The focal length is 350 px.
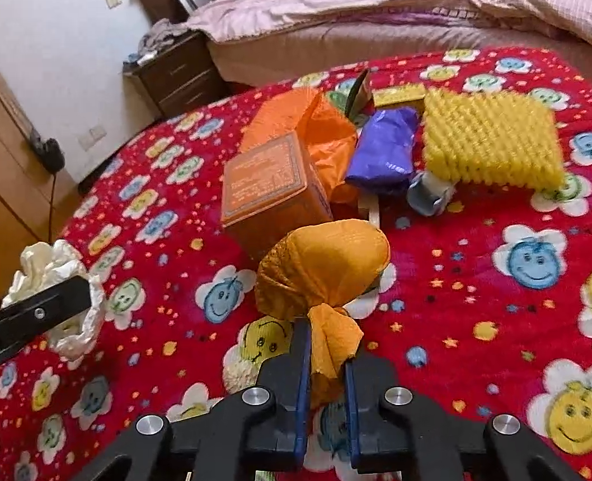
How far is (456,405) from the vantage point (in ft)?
0.349

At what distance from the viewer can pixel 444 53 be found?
0.297 metres

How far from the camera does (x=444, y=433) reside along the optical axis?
0.059 m

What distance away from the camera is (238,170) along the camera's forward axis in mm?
173

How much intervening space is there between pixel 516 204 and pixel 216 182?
0.215 metres

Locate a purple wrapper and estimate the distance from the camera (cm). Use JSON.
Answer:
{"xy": [383, 148], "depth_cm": 17.6}

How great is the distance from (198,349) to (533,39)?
78.4 cm

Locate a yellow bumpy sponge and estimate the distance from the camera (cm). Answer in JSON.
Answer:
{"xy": [492, 142], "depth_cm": 14.8}

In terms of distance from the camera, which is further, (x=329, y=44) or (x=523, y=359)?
(x=329, y=44)

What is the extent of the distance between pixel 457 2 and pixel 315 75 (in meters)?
0.587

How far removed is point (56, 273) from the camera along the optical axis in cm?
15.5

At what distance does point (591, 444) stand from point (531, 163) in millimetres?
132

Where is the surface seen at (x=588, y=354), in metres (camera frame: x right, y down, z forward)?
(0.111, 0.045, 0.092)

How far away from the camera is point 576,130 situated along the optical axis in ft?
0.537

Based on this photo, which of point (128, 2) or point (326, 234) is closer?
point (326, 234)

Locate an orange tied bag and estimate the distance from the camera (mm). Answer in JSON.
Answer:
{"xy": [324, 271], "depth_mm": 128}

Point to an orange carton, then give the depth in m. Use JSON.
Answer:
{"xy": [271, 193], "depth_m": 0.151}

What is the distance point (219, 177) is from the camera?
0.276 metres

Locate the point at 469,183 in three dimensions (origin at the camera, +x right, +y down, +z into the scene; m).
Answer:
(0.096, -0.032, 0.174)

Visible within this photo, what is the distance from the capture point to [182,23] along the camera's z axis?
63.18 inches

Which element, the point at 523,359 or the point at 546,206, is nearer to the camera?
the point at 523,359
